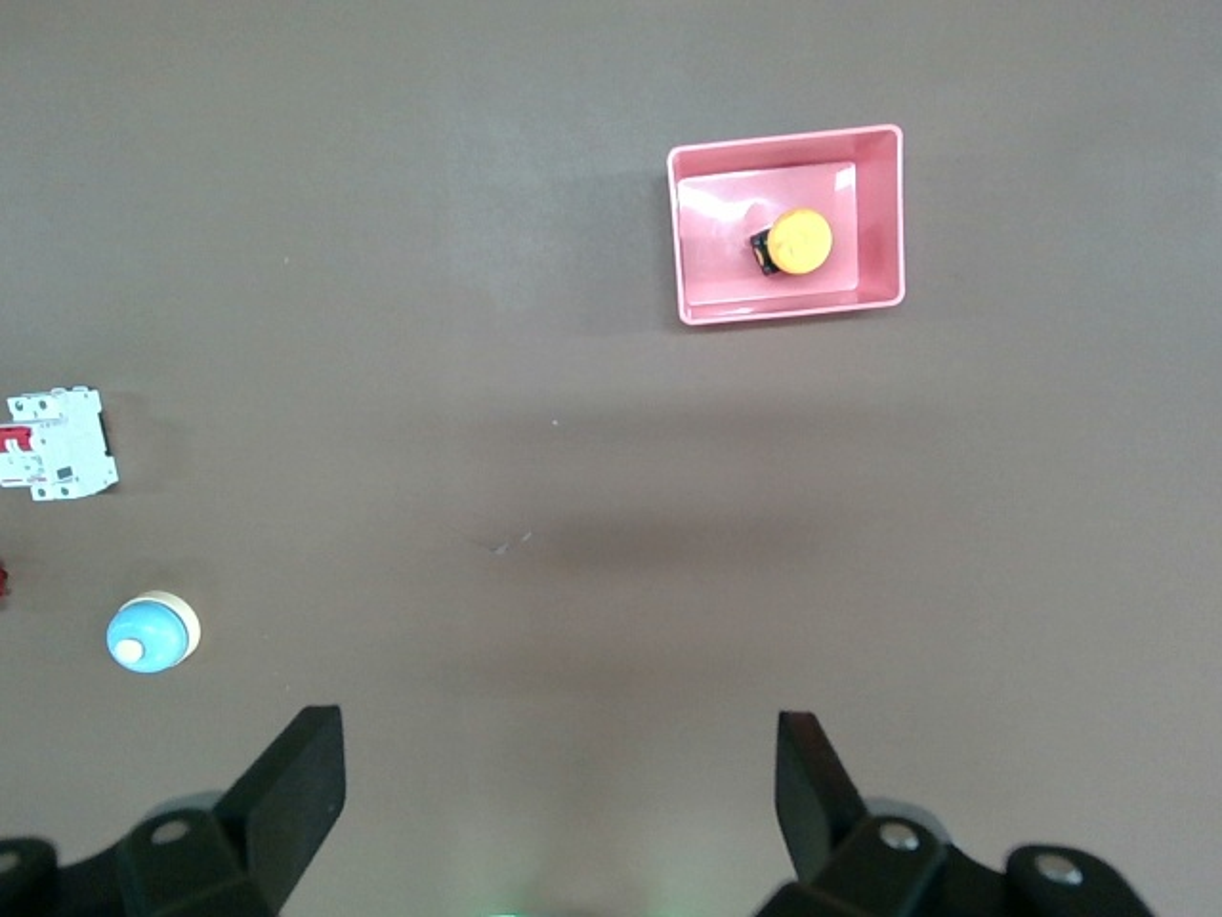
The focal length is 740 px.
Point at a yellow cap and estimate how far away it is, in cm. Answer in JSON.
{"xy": [799, 237], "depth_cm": 45.2}
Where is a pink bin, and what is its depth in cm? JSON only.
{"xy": [732, 186], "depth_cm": 52.1}
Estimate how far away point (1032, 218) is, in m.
0.523
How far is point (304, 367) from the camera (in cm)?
55.6
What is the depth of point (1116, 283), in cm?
53.2
